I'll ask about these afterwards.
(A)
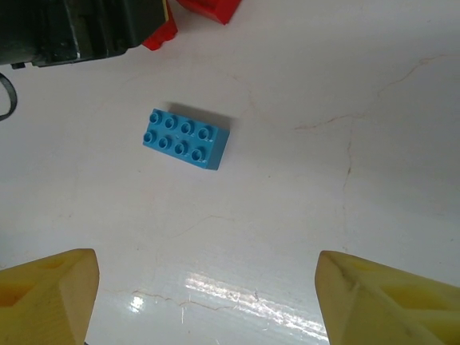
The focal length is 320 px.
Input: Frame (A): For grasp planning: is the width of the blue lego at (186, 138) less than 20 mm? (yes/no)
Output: No.
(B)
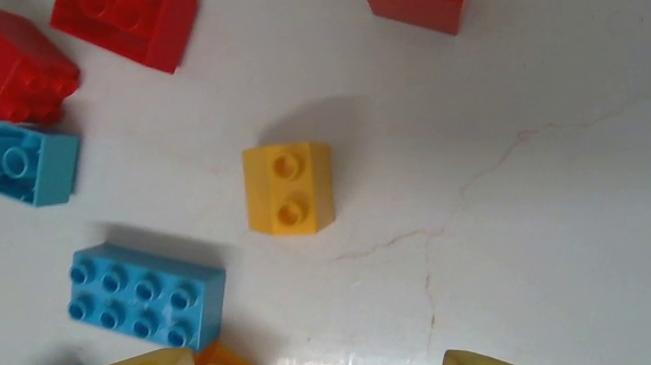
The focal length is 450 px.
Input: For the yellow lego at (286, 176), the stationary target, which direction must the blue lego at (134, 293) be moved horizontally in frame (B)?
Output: right
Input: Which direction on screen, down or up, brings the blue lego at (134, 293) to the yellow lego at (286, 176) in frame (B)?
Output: up
